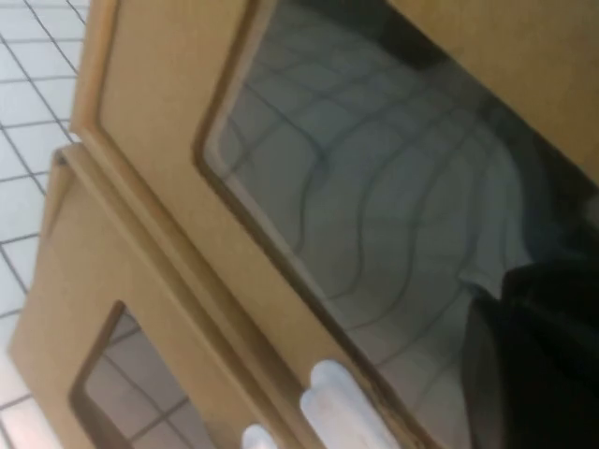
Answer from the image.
[request] Check whether pixel (299, 20) lies at a greater depth than pixel (74, 347).
[reply] no
[request] Depth of pixel (83, 409) from the viewer? I need it in cm. Answer in a sentence.
[reply] Pixel (83, 409) is at a depth of 25.3 cm.
[request] Please determine how far apart pixel (44, 40) and pixel (489, 337) are. I need it in cm. Answer in a sentence.
[reply] Between pixel (44, 40) and pixel (489, 337), the distance is 53.0 cm.
[request] How distant is pixel (83, 409) from pixel (142, 103)? I need it in cm. Answer in a sentence.
[reply] Pixel (142, 103) and pixel (83, 409) sit about 14.7 cm from each other.
[request] Tell me the distance from the viewpoint to pixel (489, 337). I need it in cm. Answer in a sentence.
[reply] From the lens, pixel (489, 337) is about 9.8 cm away.
[request] Checking: how far is pixel (142, 103) from my camera right now? I need it in cm. Answer in a sentence.
[reply] From where the picture was taken, pixel (142, 103) is about 18.2 cm away.
[request] What distance is pixel (44, 40) from the camera at? I need it in cm. Answer in a sentence.
[reply] The camera sees pixel (44, 40) at a depth of 51.9 cm.
